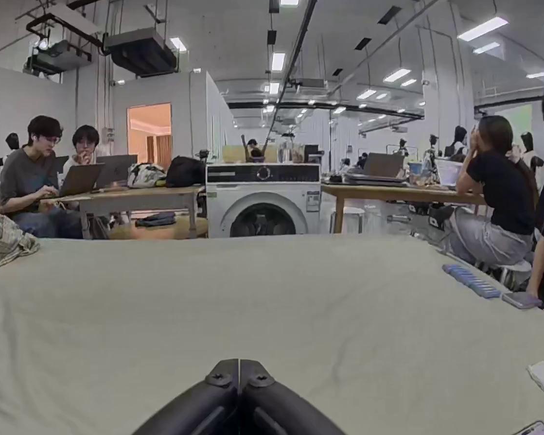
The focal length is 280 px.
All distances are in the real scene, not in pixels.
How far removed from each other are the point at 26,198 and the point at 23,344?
1492 millimetres

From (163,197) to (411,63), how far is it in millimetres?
7154

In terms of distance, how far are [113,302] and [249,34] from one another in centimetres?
768.9

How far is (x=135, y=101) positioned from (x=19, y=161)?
5057 mm

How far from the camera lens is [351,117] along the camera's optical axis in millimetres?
7364

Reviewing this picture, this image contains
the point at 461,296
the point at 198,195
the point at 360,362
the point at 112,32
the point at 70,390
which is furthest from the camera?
the point at 112,32

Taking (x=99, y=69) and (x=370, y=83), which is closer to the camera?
(x=99, y=69)

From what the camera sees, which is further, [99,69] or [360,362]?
[99,69]

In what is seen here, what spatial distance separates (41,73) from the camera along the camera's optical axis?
402.0 cm

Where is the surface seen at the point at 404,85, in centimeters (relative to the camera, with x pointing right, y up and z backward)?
(368.5, 362.9, -657.1)

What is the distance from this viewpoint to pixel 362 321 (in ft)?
1.521

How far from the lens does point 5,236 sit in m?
0.647

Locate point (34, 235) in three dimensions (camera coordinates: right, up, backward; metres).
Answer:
(-1.401, -0.077, -1.231)

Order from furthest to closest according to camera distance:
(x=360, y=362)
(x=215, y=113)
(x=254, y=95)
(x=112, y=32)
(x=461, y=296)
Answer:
(x=254, y=95), (x=215, y=113), (x=112, y=32), (x=461, y=296), (x=360, y=362)

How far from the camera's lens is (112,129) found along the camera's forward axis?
5.523 metres

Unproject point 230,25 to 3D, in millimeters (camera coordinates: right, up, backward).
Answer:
(-900, 4987, -6014)

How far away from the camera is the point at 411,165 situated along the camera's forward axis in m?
1.663

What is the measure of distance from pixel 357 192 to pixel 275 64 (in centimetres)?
621.7

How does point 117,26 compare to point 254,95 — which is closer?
point 117,26

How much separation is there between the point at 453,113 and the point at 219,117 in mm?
5697

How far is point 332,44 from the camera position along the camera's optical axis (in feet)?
22.840

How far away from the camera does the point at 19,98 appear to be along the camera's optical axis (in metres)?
3.339

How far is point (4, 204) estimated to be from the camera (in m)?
1.178
